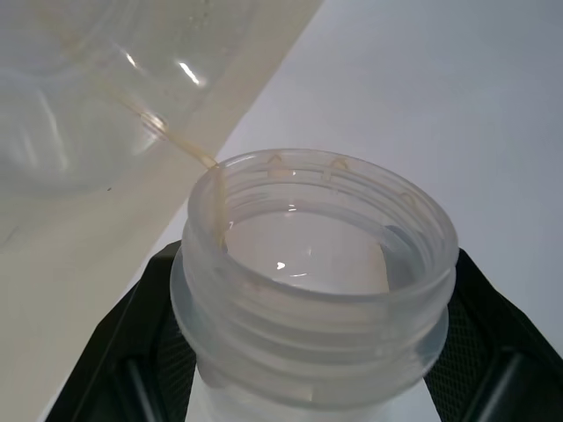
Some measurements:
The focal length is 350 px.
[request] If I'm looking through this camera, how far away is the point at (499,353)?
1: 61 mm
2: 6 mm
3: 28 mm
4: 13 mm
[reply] 1
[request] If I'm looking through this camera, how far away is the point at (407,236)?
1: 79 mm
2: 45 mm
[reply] 1
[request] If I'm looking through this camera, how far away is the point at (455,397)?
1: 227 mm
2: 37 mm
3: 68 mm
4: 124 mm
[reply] 3
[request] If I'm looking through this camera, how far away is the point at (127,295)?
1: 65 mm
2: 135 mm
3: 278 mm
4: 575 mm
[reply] 1
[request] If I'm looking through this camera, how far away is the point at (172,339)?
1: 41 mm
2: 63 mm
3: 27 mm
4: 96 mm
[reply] 2
